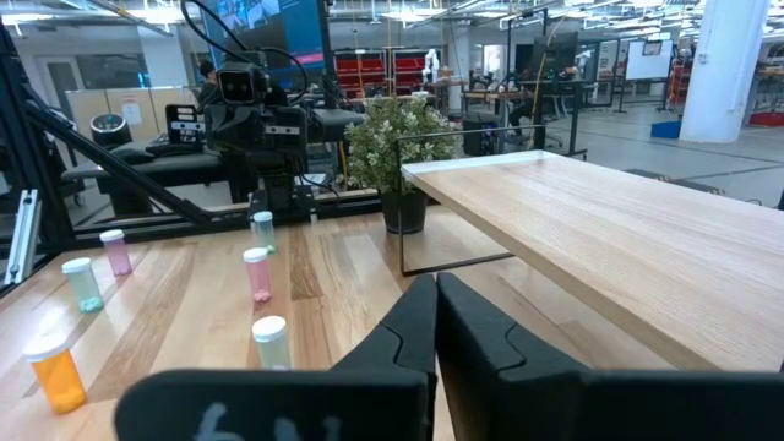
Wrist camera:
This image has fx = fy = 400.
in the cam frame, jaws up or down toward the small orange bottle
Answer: Down
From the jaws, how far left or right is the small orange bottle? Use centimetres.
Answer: Left by 29.3 cm
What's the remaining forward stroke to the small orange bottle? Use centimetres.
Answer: 16.3 cm
